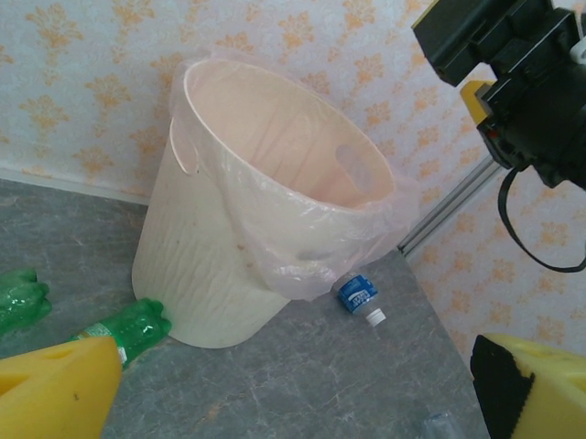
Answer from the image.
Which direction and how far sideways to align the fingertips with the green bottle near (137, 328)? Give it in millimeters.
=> Left: 176 mm
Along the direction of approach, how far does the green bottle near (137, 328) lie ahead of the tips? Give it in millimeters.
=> 240 mm
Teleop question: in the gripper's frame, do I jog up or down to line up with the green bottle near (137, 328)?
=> Down
